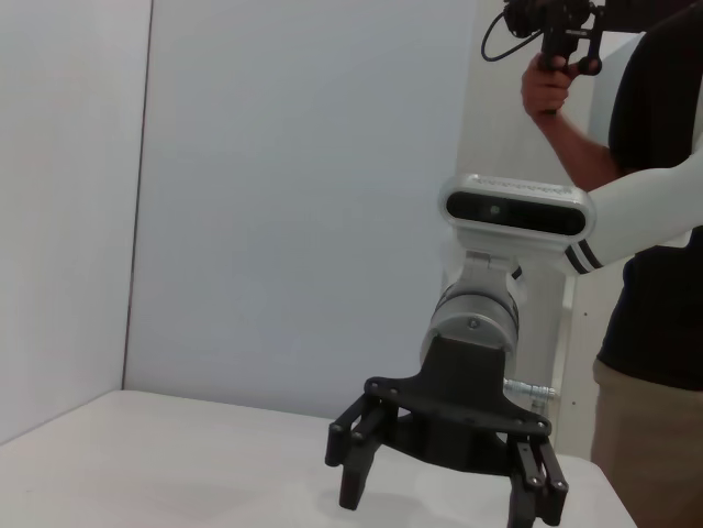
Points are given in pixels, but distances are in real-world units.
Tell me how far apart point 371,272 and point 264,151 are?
202 millimetres

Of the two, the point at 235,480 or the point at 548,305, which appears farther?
the point at 548,305

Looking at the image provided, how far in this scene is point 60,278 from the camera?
2.288 ft

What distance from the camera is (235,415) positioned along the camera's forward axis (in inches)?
31.75

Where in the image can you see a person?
[648,276]

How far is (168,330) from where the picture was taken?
0.85 metres

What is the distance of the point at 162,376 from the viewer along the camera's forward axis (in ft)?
2.81

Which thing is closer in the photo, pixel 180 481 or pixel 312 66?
pixel 180 481

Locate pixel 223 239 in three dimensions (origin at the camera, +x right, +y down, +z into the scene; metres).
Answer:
(-0.152, -0.035, 0.844)

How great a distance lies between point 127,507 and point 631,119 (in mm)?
794

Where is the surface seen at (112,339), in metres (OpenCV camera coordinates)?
(-0.283, 0.089, 0.824)

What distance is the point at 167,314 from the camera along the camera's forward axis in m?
0.85

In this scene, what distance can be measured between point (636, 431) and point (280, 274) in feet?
1.84

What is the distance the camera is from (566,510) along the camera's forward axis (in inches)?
24.67

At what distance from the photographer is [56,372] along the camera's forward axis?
70.6 centimetres

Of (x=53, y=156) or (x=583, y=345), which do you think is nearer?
(x=53, y=156)

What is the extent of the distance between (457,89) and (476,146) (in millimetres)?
810

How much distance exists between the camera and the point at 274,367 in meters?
0.85
